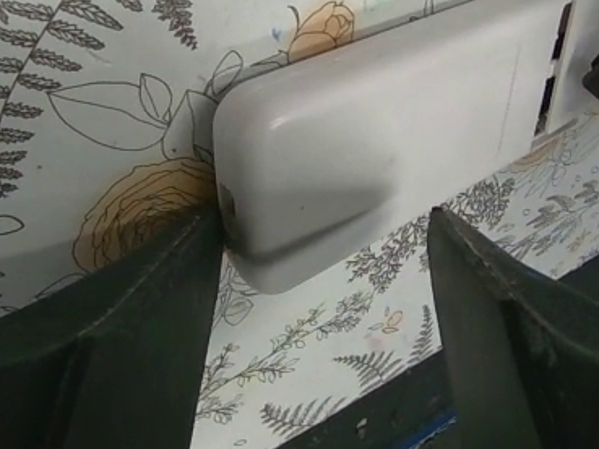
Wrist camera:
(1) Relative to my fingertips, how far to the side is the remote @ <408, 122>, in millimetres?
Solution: Right: 20 mm.
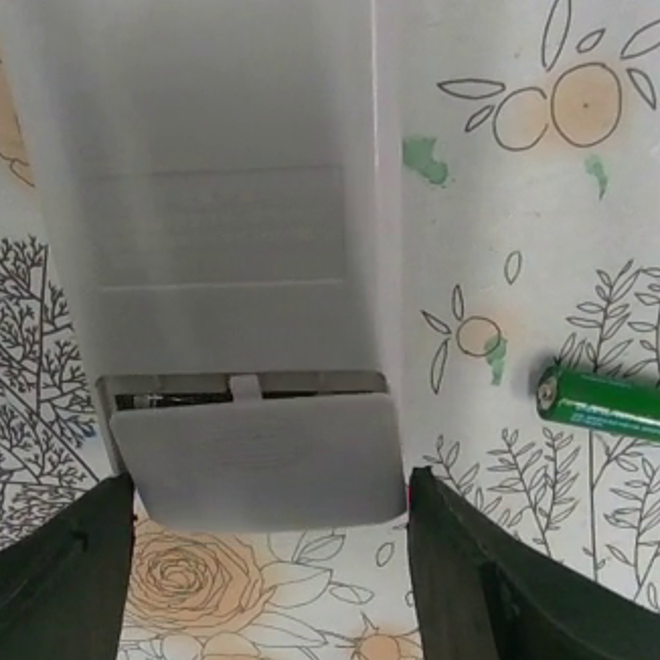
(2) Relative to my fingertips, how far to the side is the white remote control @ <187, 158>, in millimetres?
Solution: Left: 11 mm.
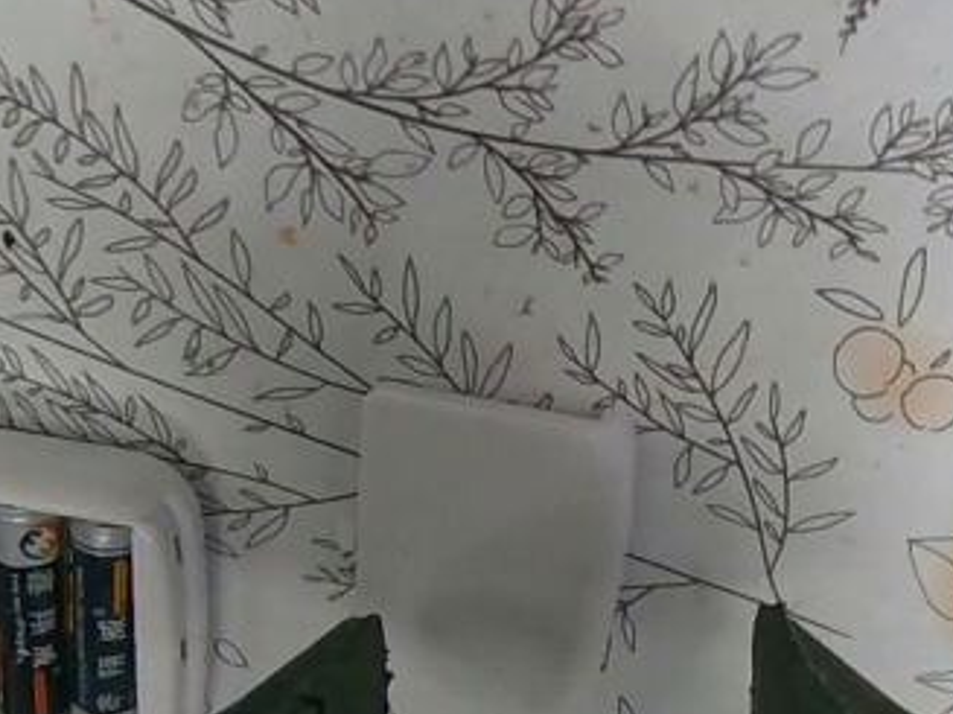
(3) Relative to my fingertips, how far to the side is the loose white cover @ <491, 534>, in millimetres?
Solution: Left: 11 mm.
